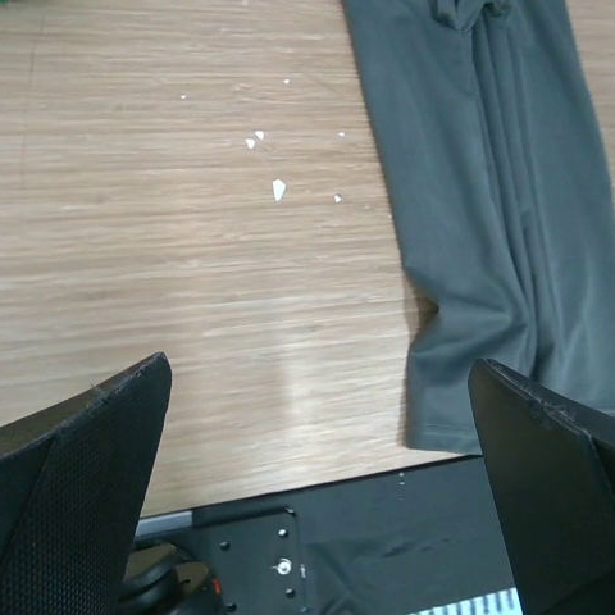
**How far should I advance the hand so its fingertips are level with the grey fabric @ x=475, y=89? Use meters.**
0.345 m.

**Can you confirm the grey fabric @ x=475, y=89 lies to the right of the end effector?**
Yes.

